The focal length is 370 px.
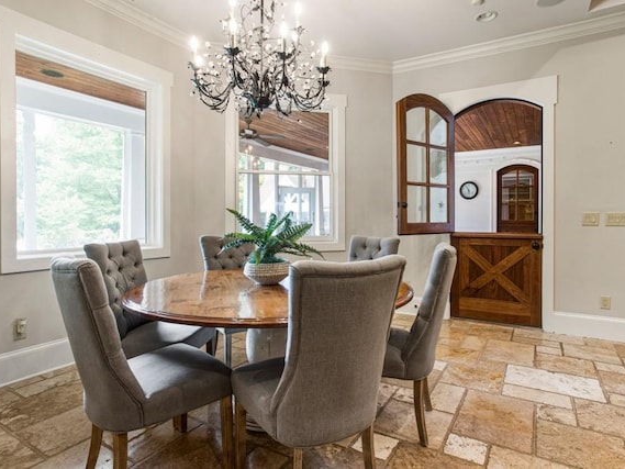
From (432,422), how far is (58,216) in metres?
3.09

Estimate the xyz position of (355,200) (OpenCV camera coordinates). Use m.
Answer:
(0.49, -0.39, 4.25)

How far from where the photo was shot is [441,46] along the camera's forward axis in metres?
3.85

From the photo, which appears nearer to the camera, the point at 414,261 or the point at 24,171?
the point at 24,171

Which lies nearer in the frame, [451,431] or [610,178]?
[451,431]

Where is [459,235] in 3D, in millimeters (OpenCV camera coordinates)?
(1657, 12, 4176)

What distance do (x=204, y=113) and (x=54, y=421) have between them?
2.88 metres

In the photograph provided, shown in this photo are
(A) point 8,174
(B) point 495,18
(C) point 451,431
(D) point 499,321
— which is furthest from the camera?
(D) point 499,321

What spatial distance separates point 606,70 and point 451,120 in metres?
1.36

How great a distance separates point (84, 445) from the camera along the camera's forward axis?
1.85 metres

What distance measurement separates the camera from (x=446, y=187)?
13.3 ft

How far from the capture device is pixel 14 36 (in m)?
2.53

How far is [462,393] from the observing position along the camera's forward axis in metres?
2.39

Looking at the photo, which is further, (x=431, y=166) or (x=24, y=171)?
(x=431, y=166)

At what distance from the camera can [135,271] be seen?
2413 millimetres

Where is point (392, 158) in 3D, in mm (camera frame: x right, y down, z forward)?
(924, -872, 4288)

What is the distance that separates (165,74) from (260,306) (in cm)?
285

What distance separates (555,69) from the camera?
3530 mm

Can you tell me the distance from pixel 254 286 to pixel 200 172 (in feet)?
6.91

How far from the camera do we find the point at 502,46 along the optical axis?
12.2 ft

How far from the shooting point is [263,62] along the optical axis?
2.40 metres

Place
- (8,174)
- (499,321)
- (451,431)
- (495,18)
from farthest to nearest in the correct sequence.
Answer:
(499,321), (495,18), (8,174), (451,431)

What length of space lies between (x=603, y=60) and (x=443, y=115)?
1.42 meters
